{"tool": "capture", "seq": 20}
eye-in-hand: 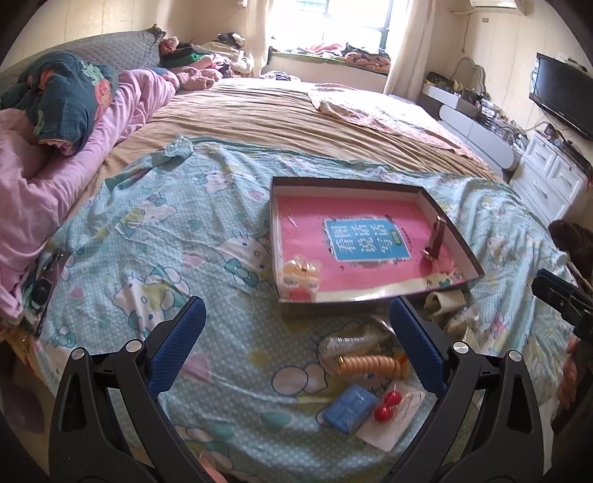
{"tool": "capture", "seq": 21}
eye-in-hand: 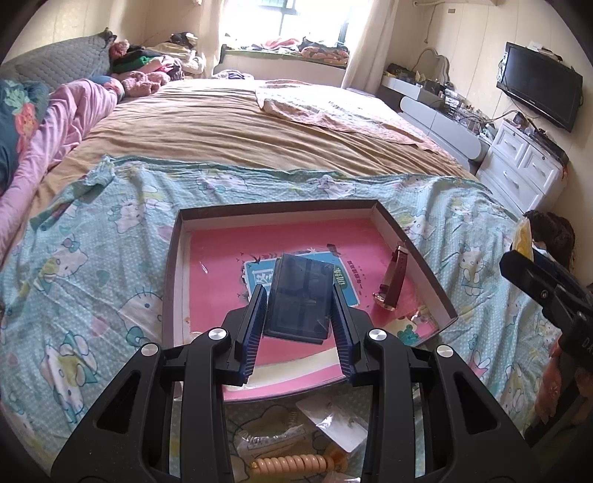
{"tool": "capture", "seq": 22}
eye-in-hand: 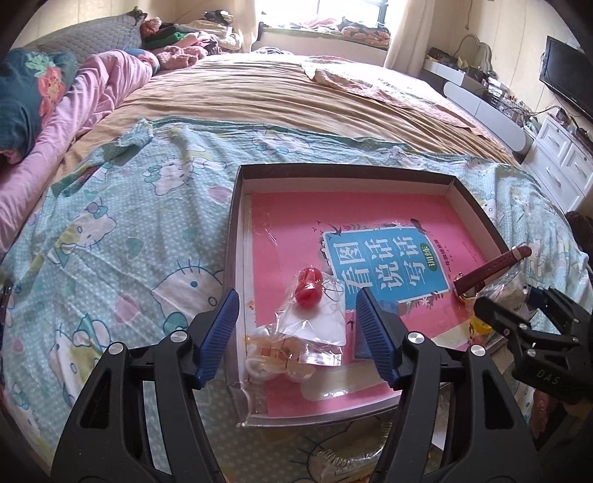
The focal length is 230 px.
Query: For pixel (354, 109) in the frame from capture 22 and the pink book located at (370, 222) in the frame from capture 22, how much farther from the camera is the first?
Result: about 25 cm
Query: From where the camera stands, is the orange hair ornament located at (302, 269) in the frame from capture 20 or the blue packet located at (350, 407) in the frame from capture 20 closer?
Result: the blue packet
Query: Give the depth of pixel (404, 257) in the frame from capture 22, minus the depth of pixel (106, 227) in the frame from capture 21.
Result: -6 cm
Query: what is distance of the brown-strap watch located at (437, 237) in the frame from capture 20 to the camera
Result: about 30 cm
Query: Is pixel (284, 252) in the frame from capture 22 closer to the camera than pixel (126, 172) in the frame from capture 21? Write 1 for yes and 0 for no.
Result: 1
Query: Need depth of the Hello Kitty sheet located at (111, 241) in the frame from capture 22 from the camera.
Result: about 19 cm
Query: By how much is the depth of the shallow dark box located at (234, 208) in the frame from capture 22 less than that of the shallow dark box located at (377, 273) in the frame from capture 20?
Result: 10 cm
